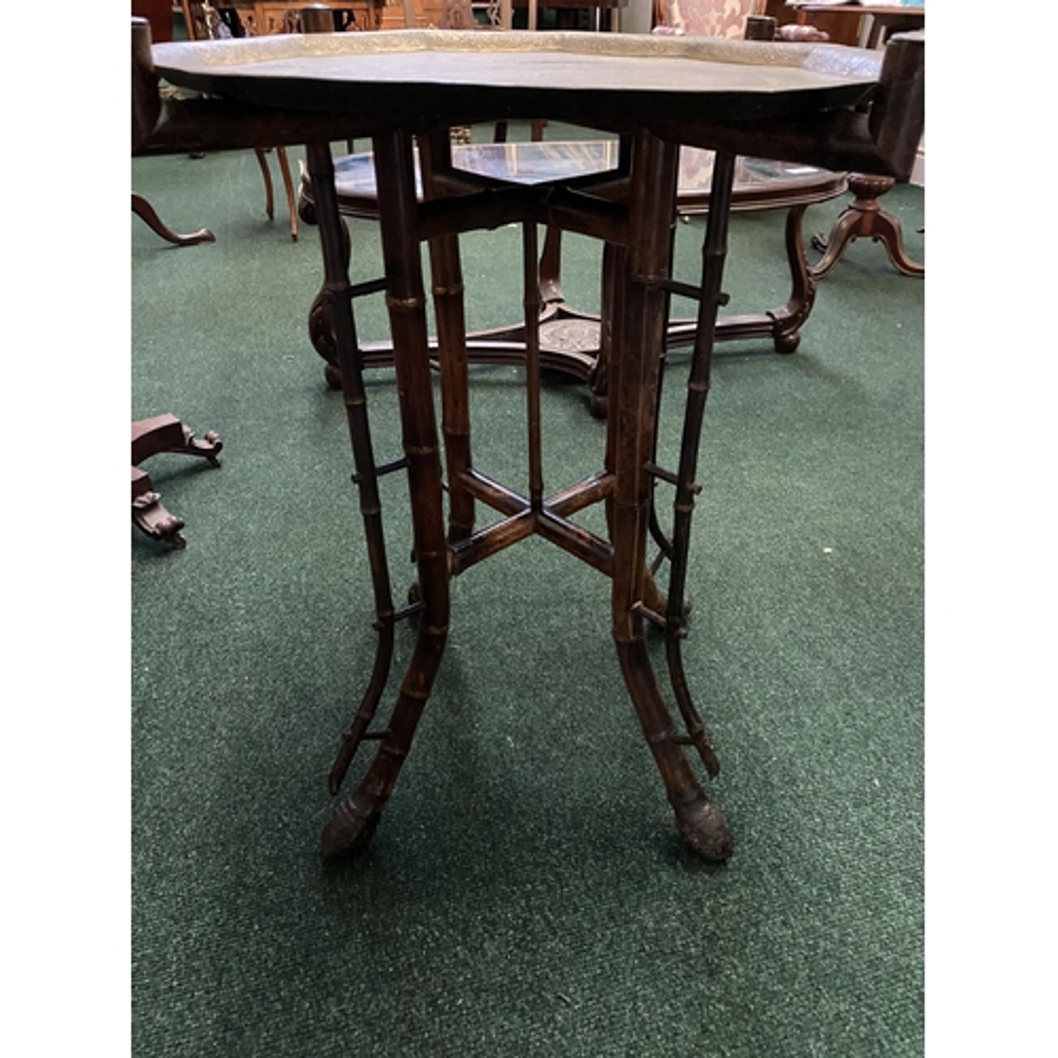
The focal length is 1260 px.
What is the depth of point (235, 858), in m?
1.164
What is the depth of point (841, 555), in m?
1.561
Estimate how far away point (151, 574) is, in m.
1.525
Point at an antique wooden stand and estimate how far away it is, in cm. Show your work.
Location: (635, 305)
Edge pixels: (362, 845), (546, 39)
Span in pixels = √((546 − 362)² + (845 − 39)²) = 827 px
Real span ≈ 65.8 cm
Depth = focal length × real span / span in pixels = 1260 × 65.8 / 827 = 100.3 cm
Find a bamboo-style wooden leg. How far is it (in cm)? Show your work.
Location: (640, 483)
Edge pixels: (640, 134), (709, 858)
Span in pixels = √((709 − 640)² + (858 − 134)²) = 727 px
Real span ≈ 61.5 cm
Depth = focal length × real span / span in pixels = 1260 × 61.5 / 727 = 106.6 cm
